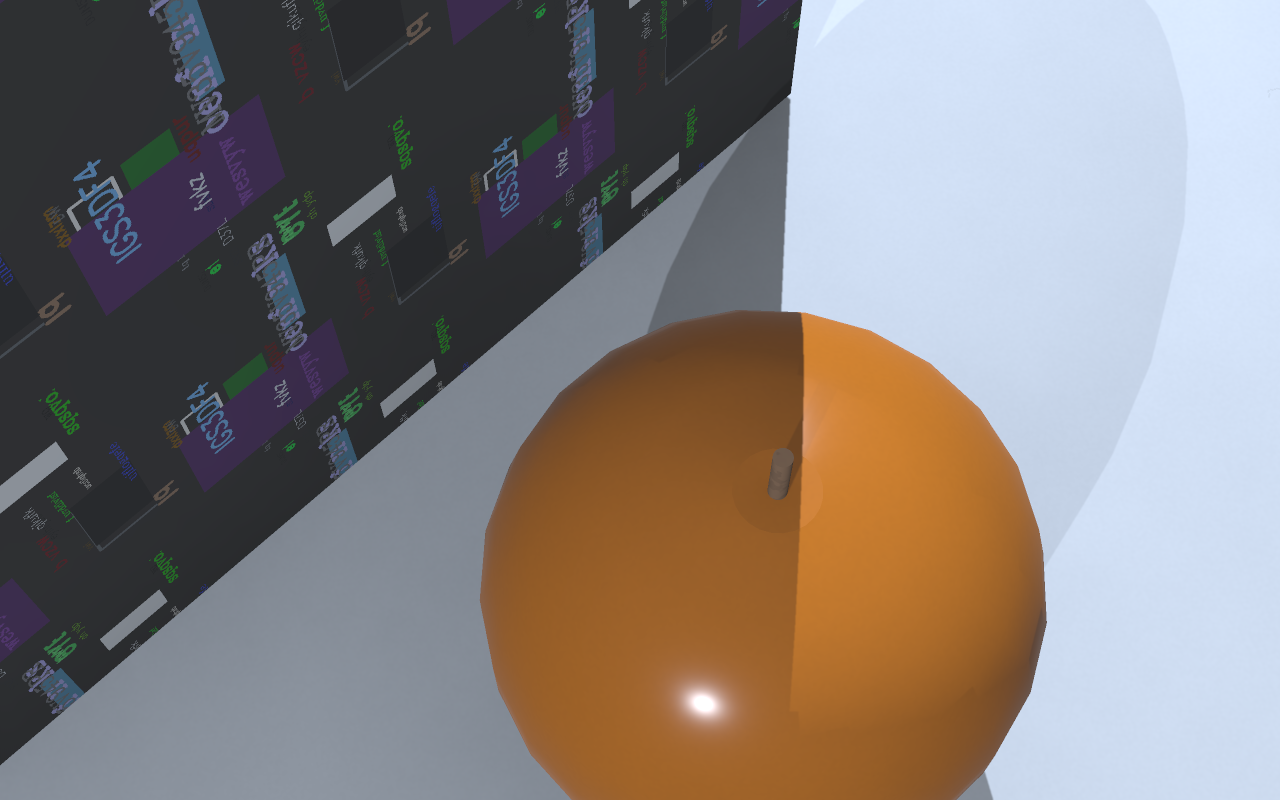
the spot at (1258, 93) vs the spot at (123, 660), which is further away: the spot at (1258, 93)
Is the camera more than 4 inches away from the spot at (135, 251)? yes
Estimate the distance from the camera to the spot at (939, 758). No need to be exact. The spot at (939, 758) sits about 9 inches away.
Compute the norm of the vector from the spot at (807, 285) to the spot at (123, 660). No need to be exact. Looks like 5 inches.
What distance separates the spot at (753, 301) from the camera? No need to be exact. The spot at (753, 301) sits about 13 inches away.
